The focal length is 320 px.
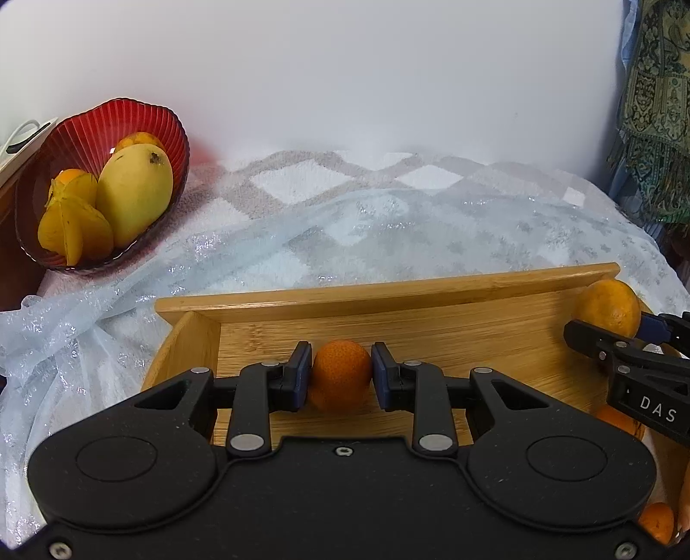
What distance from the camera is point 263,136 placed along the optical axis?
40.8 cm

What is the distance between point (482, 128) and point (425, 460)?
500mm

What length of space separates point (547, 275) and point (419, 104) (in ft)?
1.01

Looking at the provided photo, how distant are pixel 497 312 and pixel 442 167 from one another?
0.858 ft

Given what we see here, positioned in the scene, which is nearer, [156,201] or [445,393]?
[445,393]

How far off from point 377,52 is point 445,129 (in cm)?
15.7

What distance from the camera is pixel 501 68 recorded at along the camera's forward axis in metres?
0.36

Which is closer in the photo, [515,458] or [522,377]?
[515,458]

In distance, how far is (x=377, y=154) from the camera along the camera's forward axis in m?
0.43

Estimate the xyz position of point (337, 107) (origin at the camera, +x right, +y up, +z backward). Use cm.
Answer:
(-0.8, 21.9, -39.2)

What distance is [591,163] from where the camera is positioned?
0.48 meters

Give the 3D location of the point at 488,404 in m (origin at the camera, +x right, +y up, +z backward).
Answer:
(0.038, -0.035, -0.072)

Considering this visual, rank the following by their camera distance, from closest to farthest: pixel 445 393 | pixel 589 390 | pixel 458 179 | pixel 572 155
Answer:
pixel 445 393
pixel 589 390
pixel 458 179
pixel 572 155

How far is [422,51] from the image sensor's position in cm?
34.1

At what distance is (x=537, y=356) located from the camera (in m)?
0.18

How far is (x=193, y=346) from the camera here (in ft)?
0.56

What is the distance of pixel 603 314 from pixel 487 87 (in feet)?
1.24

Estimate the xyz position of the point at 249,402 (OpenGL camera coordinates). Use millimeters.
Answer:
(-25, -34, -77)

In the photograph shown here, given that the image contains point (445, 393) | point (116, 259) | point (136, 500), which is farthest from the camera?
point (116, 259)

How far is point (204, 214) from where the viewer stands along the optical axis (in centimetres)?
30.3

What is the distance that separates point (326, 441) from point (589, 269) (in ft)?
0.88

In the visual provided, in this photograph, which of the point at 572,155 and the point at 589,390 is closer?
the point at 589,390

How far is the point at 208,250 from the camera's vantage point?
24.0cm
